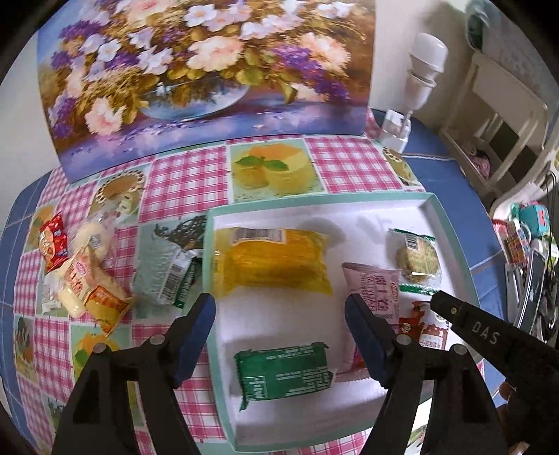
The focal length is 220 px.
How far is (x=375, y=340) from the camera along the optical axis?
7.4cm

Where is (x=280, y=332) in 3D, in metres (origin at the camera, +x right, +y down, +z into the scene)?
(0.001, 0.084, 0.184)

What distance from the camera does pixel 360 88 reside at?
0.266m

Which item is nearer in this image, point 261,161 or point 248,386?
point 248,386

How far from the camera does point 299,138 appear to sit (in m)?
0.317

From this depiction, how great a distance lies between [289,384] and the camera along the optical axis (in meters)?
0.140

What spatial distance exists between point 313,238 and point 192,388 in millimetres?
184

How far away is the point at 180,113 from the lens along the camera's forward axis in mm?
259

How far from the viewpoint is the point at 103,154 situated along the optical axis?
0.864 feet

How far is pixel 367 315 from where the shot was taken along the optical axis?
0.088m

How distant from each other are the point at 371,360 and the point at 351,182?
0.246 m

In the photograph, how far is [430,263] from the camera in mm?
195

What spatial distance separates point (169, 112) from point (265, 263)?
275 mm

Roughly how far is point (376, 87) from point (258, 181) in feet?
1.218

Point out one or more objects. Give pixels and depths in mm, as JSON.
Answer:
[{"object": "round biscuit pack", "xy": [417, 257], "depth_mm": 199}, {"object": "green pack", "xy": [283, 371], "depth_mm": 146}, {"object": "pink Swiss roll pack", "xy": [376, 292], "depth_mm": 164}, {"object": "silver-green pack", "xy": [167, 269], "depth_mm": 183}, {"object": "yellow cake pack", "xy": [273, 261], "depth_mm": 175}, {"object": "flower painting", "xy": [209, 70], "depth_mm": 221}]

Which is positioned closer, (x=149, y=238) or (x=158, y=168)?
(x=149, y=238)

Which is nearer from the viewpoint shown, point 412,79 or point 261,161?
point 412,79

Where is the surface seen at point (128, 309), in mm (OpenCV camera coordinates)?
(-166, 76, 186)
